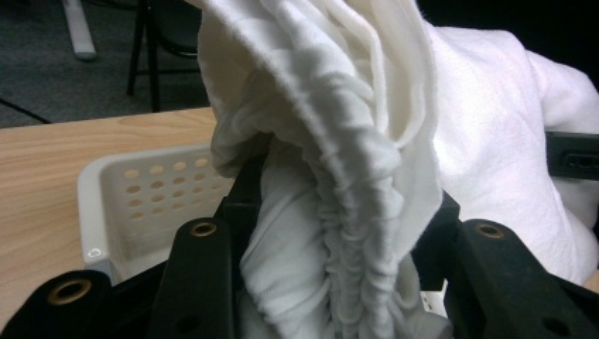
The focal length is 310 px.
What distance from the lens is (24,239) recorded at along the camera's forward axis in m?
0.21

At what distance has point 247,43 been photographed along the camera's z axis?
0.07m

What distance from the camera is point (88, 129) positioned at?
0.29 metres

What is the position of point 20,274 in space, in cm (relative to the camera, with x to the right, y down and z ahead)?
(-18.2, 6.9, 19.9)

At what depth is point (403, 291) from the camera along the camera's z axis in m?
0.07

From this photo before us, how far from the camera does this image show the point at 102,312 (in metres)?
0.06

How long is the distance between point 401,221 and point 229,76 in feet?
0.19

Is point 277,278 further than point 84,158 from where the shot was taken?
No

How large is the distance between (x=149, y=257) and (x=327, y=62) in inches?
8.87

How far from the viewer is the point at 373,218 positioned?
0.06m

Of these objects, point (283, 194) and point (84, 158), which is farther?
point (84, 158)

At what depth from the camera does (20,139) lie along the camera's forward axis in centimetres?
25.9

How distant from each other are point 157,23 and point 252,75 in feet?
2.65

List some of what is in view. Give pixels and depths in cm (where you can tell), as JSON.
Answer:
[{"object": "cloth", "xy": [488, 133]}, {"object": "basket", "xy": [151, 197], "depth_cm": 21.9}]

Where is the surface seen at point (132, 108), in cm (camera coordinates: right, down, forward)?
(-59.9, -22.0, 109.7)

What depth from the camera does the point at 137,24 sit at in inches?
31.53

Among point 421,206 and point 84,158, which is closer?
point 421,206

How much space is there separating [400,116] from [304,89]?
2.2cm
